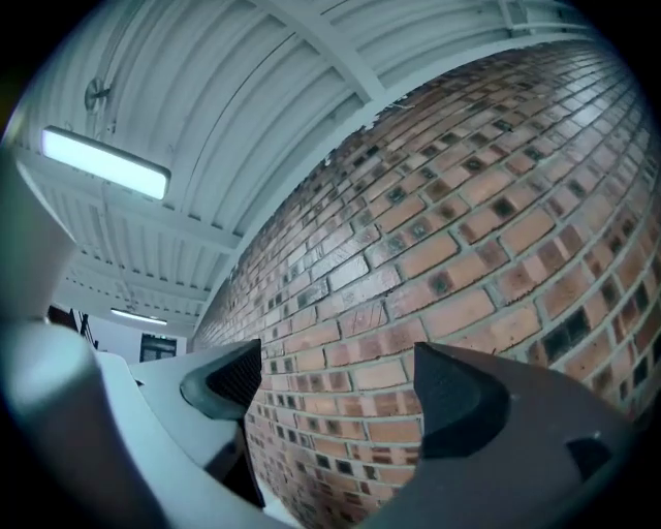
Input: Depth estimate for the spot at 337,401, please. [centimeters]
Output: 29.6 cm
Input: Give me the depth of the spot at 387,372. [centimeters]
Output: 25.4 cm
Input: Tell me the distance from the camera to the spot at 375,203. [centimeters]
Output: 38.9 cm
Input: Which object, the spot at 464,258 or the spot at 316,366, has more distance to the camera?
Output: The spot at 316,366
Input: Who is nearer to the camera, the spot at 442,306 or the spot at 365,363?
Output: The spot at 442,306
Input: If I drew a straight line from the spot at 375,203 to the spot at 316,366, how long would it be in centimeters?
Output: 46.0 cm
